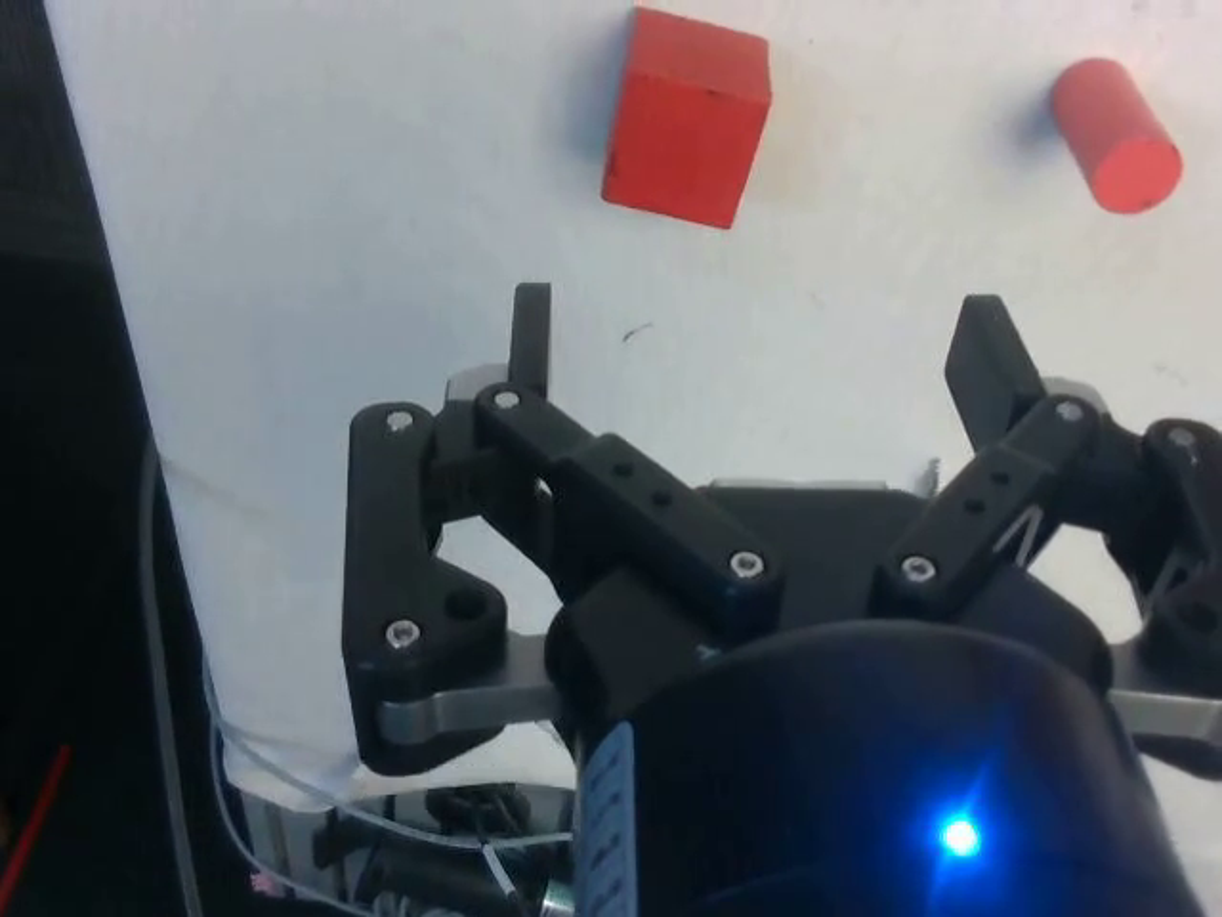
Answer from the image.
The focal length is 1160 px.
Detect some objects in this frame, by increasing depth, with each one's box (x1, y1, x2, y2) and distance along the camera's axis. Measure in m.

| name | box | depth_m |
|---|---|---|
| red cylinder | [1052, 59, 1182, 214] | 0.379 |
| red cube | [603, 8, 771, 227] | 0.383 |

